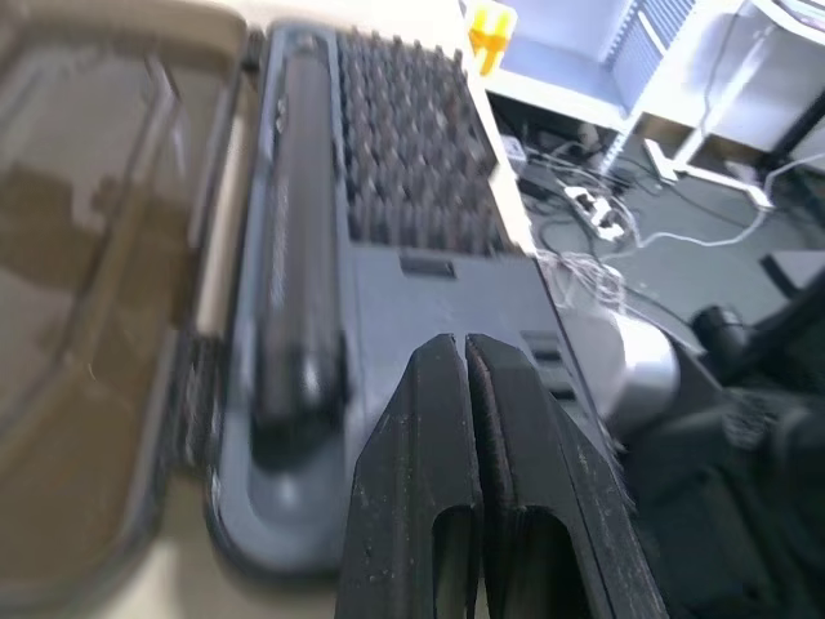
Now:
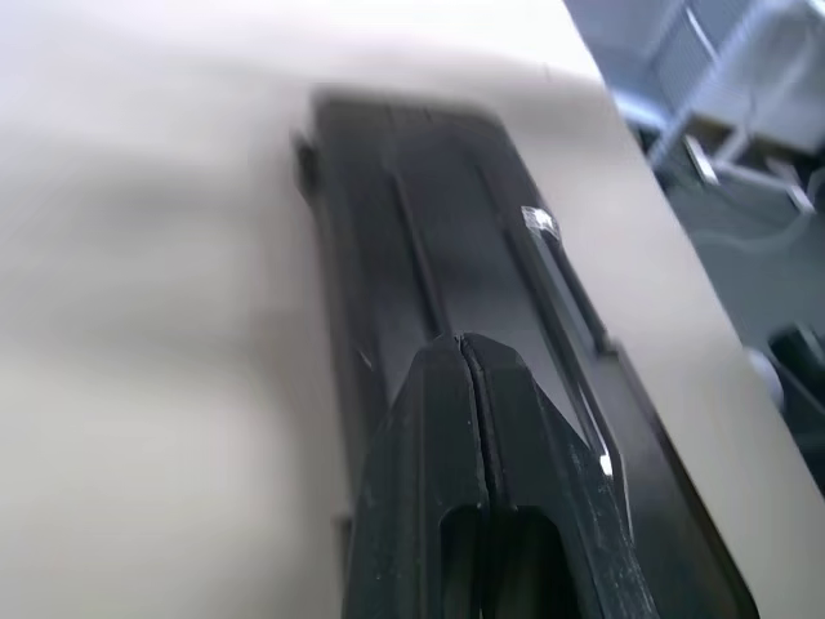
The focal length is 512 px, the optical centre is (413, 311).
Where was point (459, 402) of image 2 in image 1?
on the gripper
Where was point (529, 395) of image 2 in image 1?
on the gripper
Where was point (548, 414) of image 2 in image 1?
on the gripper
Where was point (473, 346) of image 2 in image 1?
on the gripper
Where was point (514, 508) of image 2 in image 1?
on the gripper
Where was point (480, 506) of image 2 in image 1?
on the gripper
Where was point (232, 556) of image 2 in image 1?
out of view
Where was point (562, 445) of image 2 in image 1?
on the gripper
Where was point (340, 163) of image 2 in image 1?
out of view
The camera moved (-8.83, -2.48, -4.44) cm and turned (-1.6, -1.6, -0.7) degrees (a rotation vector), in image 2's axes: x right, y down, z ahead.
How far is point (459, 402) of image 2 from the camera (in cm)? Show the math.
In image 1: it moves with the camera, so can't triangulate
Estimated depth: about 6.8 cm
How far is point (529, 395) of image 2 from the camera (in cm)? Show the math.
In image 1: it moves with the camera, so can't triangulate
Estimated depth: about 7.0 cm
